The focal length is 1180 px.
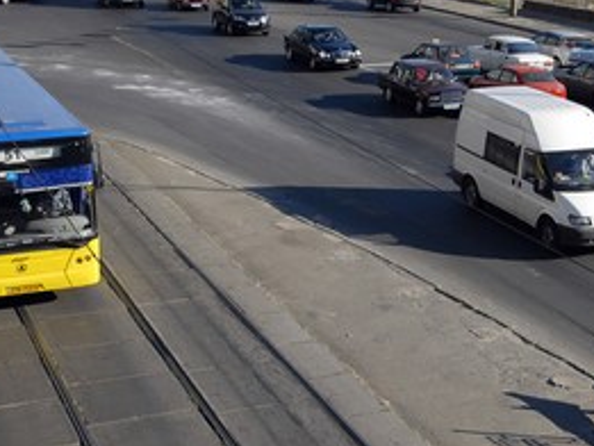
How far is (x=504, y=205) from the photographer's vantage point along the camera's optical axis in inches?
844

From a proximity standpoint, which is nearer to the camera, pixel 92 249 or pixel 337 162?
pixel 92 249

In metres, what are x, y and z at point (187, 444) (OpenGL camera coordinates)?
(-1.17, -2.41, -13.05)

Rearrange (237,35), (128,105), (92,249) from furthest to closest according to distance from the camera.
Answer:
(237,35) → (128,105) → (92,249)

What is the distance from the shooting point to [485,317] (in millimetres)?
16855

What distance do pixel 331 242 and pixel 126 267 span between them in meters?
3.67

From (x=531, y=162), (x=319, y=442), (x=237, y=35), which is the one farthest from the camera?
(x=237, y=35)

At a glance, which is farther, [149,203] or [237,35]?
[237,35]

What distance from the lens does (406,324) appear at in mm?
16632

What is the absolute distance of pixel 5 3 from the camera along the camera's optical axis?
52002mm

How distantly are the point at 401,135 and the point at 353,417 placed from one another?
629 inches

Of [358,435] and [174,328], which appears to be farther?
[174,328]

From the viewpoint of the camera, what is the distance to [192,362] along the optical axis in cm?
1518

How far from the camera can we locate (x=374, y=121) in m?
30.3

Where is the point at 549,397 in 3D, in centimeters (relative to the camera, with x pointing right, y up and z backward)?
(308, -213, -1418)

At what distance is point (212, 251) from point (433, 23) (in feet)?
102

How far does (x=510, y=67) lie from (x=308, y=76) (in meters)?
6.52

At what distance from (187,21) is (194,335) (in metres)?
33.4

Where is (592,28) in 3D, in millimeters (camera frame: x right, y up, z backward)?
(12298, 8124, -48051)

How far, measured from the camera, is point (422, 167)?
25877mm

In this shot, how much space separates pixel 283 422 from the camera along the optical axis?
13.6 m

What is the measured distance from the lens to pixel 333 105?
1270 inches

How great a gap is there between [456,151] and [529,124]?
9.22ft
